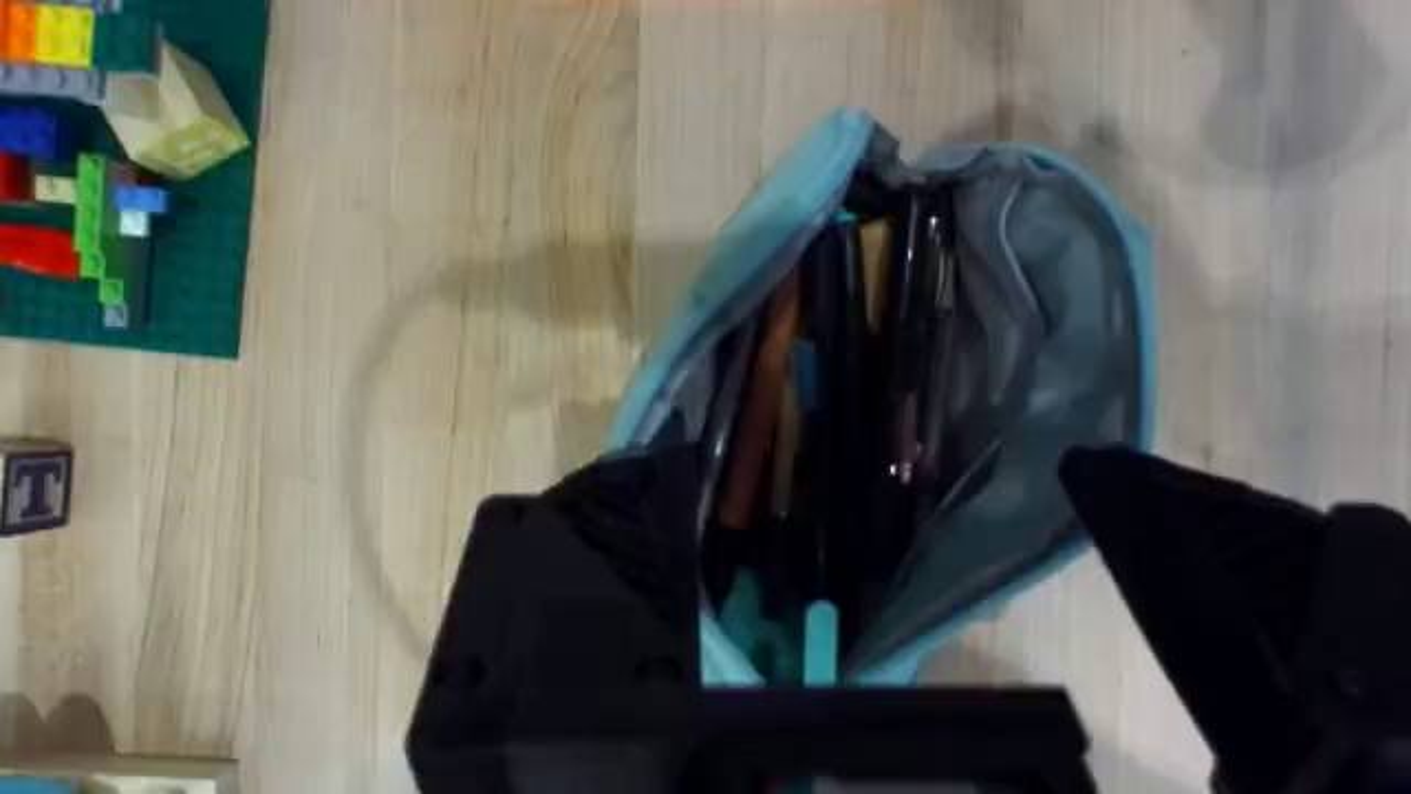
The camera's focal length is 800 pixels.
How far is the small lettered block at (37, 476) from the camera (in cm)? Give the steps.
Real size ~ 3.4 cm
Edges: (37, 437), (37, 532)
Size in the image = 532 - 437 = 95 px
Distance = focal length * real size / size in the image = 800 * 3.4 / 95 = 28.6 cm
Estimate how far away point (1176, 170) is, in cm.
29.0
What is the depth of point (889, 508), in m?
0.250
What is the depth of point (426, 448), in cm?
29.7
